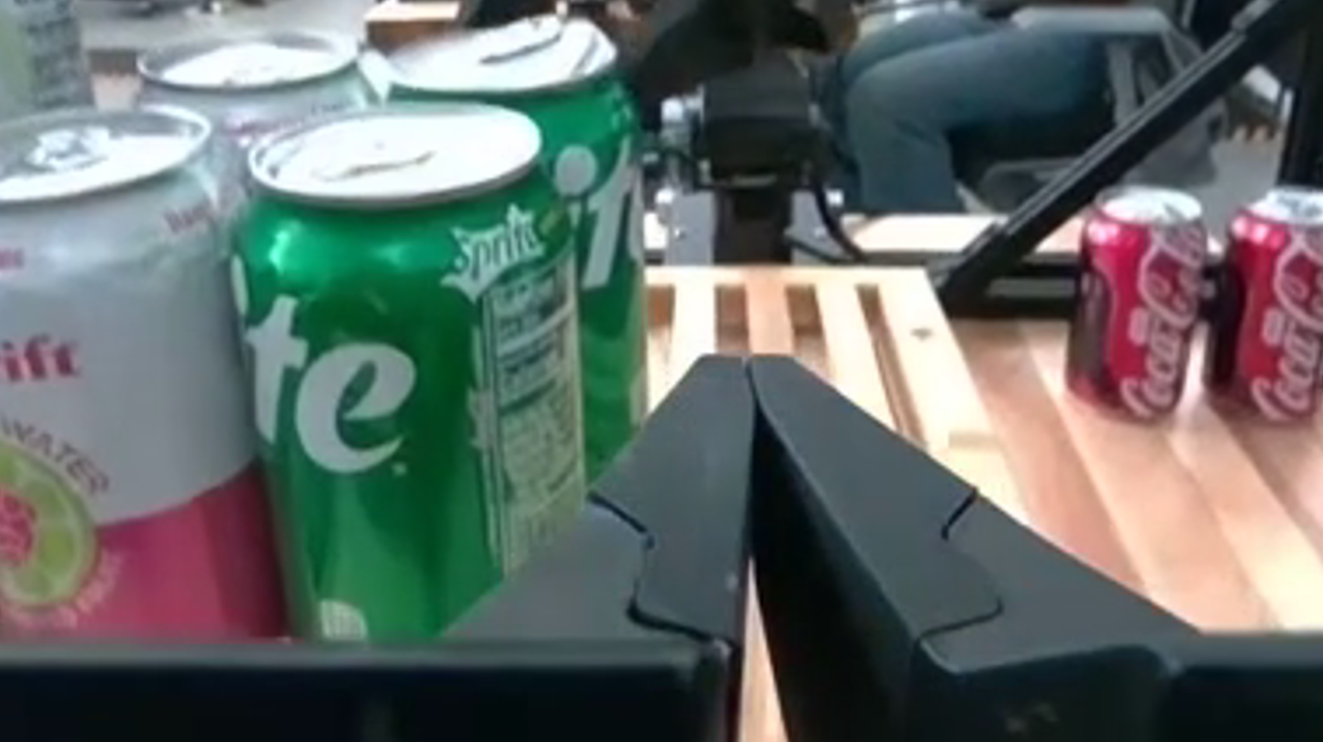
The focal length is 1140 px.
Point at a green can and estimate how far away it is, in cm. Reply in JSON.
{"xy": [404, 232], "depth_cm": 19.9}
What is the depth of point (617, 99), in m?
0.28
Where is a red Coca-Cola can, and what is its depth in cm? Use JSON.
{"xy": [1142, 260], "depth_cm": 62.0}
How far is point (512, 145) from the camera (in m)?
0.21
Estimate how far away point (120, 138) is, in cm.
23.1
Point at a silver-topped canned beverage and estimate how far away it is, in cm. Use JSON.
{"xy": [68, 295], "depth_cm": 20.3}
